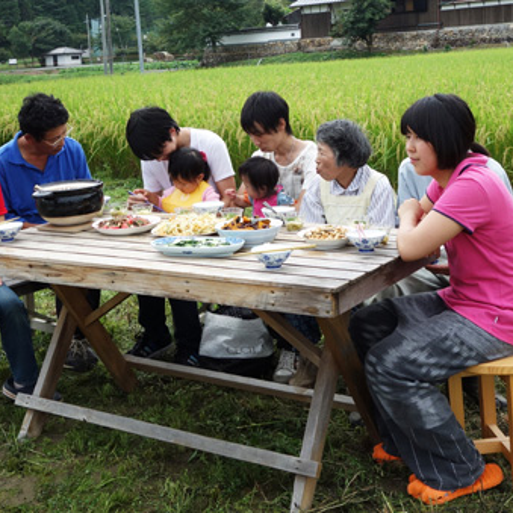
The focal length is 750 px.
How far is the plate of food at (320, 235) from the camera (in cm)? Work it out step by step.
Opposite edges: (298, 234), (346, 231)
Actual size ≈ 15.7 cm
Apparent size = √((346 − 298)² + (234 − 231)²) = 48 px
Distance = focal length × actual size / apparent size = 750 × 15.7 / 48 = 245.3 cm
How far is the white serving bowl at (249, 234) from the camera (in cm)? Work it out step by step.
Opposite edges: (216, 228), (280, 231)
Actual size ≈ 21.7 cm
Apparent size = √((280 − 216)² + (231 − 228)²) = 64 px
Distance = focal length × actual size / apparent size = 750 × 21.7 / 64 = 254.3 cm
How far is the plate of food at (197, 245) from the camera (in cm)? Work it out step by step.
Opposite edges: (151, 245), (243, 245)
Actual size ≈ 29.6 cm
Apparent size = 243 − 151 = 92 px
Distance = focal length × actual size / apparent size = 750 × 29.6 / 92 = 241.3 cm
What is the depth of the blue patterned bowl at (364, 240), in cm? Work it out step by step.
Opposite edges: (346, 235), (387, 235)
Actual size ≈ 12.7 cm
Apparent size = 387 − 346 = 41 px
Distance = focal length × actual size / apparent size = 750 × 12.7 / 41 = 232.3 cm
